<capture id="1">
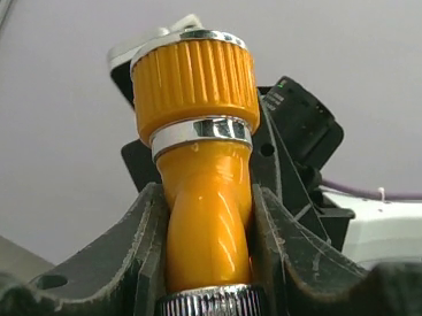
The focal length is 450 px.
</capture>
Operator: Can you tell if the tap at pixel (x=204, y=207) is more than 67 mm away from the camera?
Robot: yep
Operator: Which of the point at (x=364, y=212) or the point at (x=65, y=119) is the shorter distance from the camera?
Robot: point at (x=364, y=212)
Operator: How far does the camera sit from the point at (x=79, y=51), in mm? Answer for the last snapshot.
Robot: 802
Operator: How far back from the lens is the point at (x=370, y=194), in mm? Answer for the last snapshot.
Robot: 432
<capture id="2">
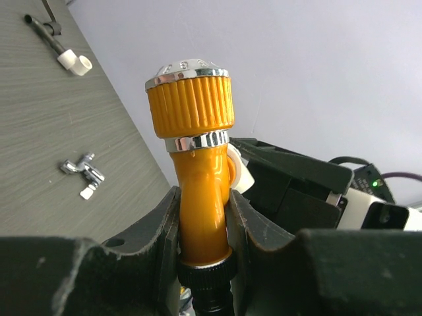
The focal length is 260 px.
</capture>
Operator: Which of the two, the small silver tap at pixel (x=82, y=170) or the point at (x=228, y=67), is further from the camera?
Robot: point at (x=228, y=67)
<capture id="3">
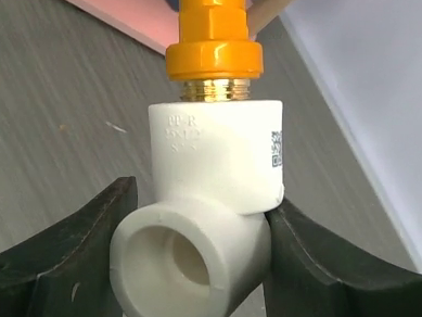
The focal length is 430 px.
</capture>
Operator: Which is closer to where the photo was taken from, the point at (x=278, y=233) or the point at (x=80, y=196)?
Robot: point at (x=278, y=233)
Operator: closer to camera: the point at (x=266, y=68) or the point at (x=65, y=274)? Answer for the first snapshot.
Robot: point at (x=65, y=274)
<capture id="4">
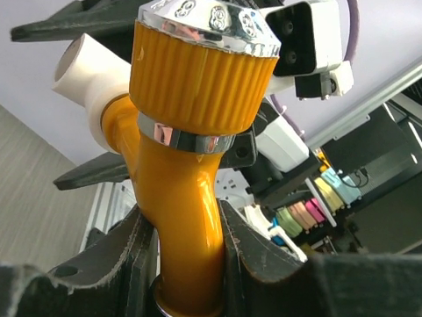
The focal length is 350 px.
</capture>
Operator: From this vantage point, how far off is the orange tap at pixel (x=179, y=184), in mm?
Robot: 103
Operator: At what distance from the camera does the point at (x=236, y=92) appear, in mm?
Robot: 90
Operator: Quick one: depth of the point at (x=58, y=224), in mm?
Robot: 639
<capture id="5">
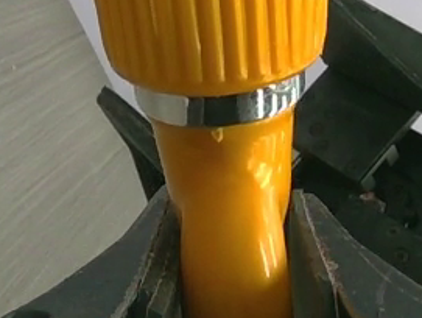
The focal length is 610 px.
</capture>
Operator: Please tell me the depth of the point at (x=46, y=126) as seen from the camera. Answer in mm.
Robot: 657
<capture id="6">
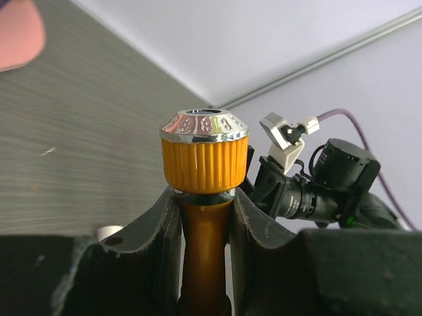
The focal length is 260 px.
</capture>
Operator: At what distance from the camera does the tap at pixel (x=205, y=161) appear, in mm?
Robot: 102
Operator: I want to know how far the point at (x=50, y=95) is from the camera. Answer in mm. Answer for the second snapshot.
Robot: 524
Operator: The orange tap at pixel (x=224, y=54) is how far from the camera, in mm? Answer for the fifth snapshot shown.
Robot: 88
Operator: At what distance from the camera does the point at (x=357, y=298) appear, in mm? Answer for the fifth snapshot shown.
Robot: 79
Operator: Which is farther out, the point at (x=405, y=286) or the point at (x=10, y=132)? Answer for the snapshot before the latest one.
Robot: point at (x=10, y=132)
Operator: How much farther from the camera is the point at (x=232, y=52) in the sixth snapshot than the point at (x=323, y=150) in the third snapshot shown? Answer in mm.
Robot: 187
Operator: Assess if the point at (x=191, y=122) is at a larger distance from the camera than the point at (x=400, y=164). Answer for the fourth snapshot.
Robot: nope
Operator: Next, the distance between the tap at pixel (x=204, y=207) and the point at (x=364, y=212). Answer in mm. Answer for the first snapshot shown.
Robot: 315
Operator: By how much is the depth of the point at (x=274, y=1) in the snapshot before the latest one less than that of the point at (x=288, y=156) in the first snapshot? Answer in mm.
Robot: 171
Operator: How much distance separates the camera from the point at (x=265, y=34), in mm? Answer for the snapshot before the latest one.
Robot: 87
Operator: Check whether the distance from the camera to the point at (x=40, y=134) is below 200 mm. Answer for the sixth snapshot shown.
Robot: nope
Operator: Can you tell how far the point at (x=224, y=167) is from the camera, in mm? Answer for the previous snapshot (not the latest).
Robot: 101
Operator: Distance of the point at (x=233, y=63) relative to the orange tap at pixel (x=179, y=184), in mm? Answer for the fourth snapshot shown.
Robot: 39
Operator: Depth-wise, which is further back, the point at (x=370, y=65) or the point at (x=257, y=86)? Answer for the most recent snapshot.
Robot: point at (x=257, y=86)
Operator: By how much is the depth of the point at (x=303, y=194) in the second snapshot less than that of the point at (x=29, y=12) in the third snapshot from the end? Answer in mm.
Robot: 433
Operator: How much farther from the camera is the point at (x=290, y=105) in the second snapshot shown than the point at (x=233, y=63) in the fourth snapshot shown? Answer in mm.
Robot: 652
